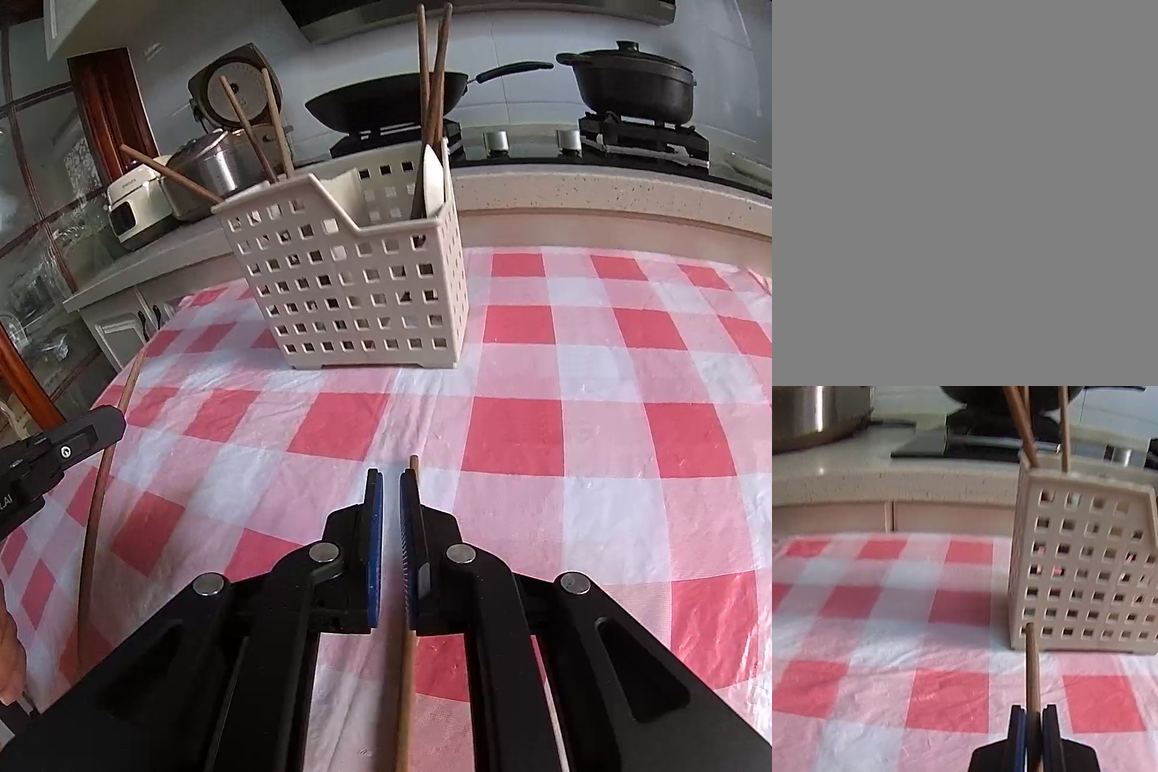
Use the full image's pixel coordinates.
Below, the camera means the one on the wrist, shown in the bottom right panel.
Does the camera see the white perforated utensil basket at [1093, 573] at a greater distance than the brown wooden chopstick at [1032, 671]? yes
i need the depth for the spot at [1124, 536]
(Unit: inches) It's 8.8 inches away.
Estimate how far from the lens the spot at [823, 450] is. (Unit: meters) It's 0.612 meters away.
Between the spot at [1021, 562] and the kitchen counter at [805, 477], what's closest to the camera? Going with the spot at [1021, 562].
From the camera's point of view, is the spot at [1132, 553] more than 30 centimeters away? no
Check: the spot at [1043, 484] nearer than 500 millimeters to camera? yes
